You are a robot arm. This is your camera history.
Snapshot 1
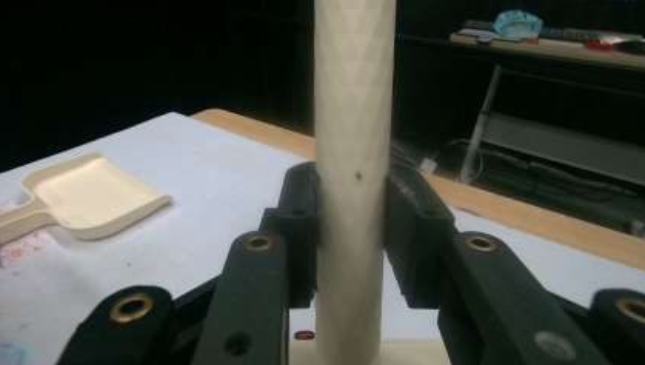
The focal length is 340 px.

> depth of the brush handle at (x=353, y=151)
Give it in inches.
3.5 inches
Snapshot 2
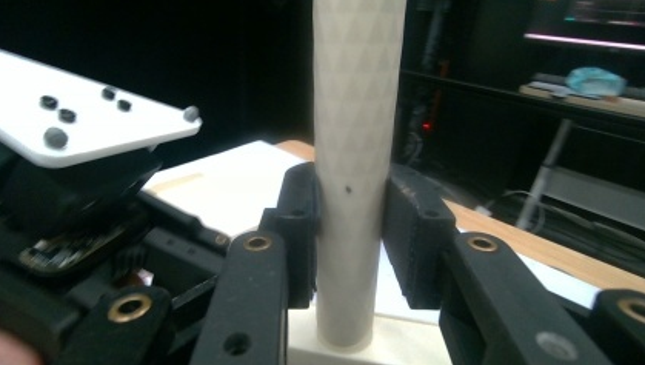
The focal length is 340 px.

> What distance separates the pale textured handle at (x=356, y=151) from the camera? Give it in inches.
3.3 inches
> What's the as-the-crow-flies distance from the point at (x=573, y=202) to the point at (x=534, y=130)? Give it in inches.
14.0 inches
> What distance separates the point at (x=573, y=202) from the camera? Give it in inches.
57.2 inches
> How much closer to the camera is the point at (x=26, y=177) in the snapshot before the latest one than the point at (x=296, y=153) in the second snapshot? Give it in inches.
10.2 inches
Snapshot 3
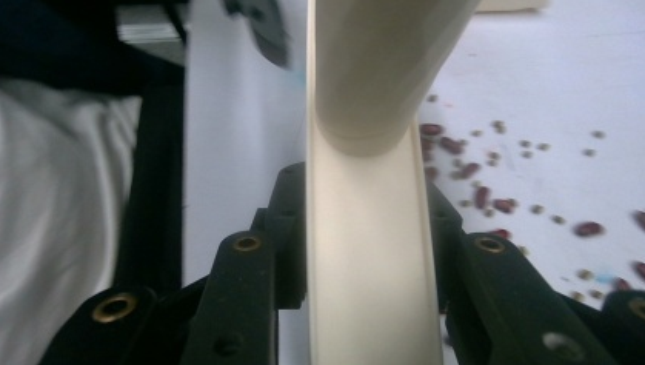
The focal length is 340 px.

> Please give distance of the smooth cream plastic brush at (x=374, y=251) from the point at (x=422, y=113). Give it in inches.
7.2 inches
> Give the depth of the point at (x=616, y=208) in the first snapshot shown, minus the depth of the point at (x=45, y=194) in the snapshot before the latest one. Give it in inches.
56.5 inches
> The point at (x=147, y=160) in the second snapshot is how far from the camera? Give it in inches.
5.6 inches
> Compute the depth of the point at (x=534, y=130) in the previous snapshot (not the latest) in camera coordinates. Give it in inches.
58.4 inches
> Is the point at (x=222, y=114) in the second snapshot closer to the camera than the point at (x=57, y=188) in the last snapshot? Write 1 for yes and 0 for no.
0
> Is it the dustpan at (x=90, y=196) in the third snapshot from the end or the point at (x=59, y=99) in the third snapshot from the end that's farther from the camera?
the point at (x=59, y=99) in the third snapshot from the end
